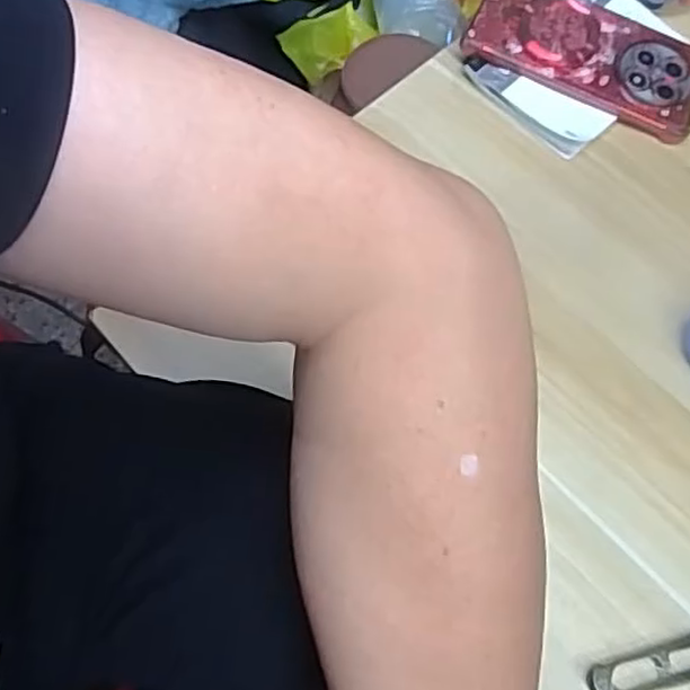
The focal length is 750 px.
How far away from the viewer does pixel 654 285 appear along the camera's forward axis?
1.607ft

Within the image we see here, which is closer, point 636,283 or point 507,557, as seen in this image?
point 507,557

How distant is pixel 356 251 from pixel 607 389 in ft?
0.98

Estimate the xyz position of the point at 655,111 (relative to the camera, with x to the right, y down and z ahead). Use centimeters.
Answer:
(21.2, -16.1, 51.9)

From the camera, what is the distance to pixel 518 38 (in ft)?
1.71

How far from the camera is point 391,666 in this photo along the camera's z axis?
0.23 metres

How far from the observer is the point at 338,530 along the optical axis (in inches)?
9.20

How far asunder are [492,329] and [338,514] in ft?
0.24

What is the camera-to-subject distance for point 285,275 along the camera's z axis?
20.6 centimetres

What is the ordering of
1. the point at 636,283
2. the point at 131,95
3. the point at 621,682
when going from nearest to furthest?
the point at 131,95, the point at 621,682, the point at 636,283

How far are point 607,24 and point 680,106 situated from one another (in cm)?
7.8

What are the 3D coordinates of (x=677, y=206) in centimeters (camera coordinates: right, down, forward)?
(22.1, -9.3, 51.4)

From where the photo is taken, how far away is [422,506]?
0.22m

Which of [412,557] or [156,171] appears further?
[412,557]

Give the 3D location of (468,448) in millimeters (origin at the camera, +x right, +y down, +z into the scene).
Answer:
(35, 29, 222)

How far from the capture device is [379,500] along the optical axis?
22.4cm

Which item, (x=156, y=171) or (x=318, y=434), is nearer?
(x=156, y=171)

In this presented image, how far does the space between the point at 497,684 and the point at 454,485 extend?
66 millimetres

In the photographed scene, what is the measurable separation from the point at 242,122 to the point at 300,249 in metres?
0.04

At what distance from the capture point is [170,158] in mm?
179

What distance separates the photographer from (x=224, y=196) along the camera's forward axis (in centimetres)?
18.9

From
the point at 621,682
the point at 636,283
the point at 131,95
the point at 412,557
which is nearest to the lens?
the point at 131,95

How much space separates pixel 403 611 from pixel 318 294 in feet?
0.32
